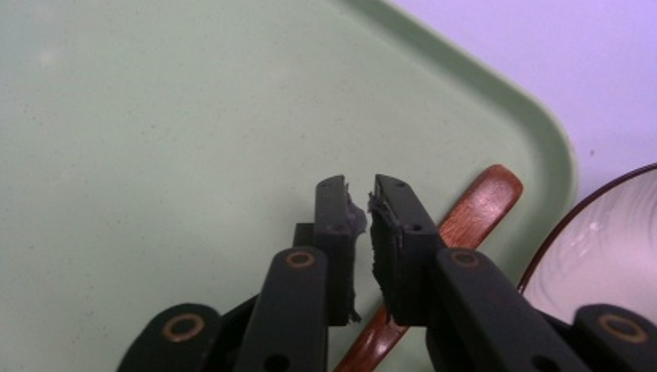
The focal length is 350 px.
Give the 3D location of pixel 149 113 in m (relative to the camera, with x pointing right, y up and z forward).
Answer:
(-0.073, 0.030, 0.141)

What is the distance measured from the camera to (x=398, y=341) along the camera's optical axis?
11.3 centimetres

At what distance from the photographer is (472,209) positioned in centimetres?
12.6

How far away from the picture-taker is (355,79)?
0.482 feet

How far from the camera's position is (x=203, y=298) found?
121 millimetres

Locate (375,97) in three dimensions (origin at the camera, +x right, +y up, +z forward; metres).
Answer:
(0.020, 0.037, 0.145)

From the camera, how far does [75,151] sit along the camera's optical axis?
135 mm

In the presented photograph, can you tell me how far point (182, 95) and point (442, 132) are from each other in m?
0.109

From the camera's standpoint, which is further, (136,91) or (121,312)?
(136,91)

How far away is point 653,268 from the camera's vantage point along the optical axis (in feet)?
0.401

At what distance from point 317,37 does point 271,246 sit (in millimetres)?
93

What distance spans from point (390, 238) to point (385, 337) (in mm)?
50

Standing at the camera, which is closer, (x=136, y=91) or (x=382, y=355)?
(x=382, y=355)

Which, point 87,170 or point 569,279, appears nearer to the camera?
point 569,279

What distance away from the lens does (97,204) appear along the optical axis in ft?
0.425

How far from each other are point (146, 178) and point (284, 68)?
0.071 m

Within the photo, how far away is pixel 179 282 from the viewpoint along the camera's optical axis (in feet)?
0.401

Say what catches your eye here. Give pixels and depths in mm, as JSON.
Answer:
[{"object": "brown wooden spoon", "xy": [478, 209], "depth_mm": 126}, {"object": "white bowl", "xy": [613, 249], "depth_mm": 121}]
